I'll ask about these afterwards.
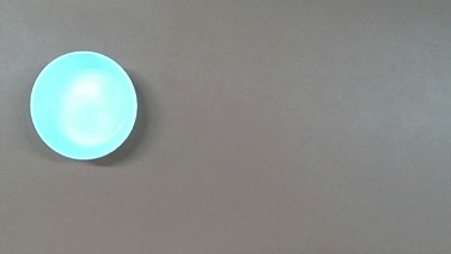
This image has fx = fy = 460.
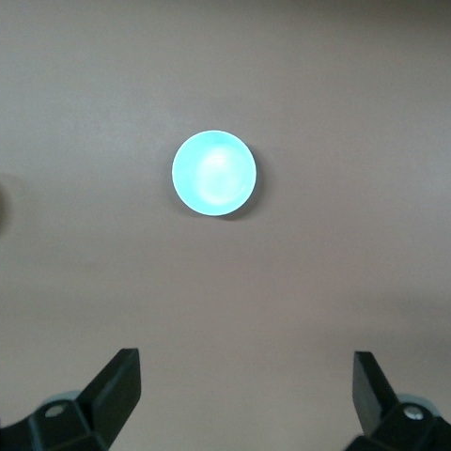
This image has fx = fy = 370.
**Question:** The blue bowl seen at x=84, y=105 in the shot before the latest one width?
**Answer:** 121 mm.

